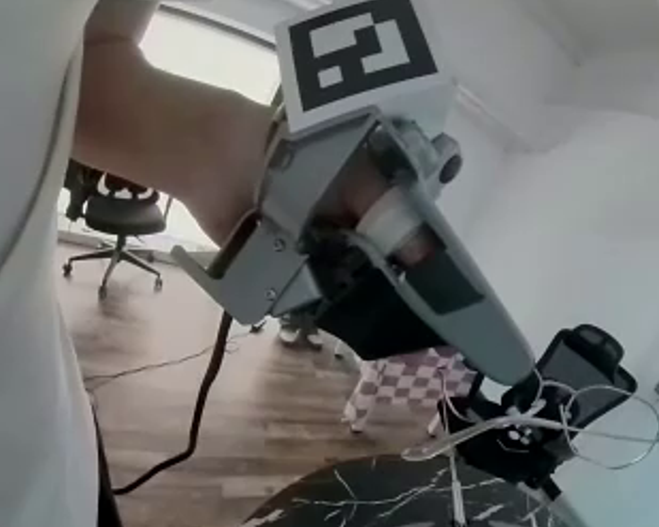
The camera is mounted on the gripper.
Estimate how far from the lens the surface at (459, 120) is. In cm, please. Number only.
271.1

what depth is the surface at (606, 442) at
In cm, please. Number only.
106.1

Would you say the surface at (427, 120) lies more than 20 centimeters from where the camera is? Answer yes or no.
No

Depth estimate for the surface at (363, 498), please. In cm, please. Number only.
46.4

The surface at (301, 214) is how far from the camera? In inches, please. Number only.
5.4

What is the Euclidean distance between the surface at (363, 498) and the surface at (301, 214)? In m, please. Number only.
0.525

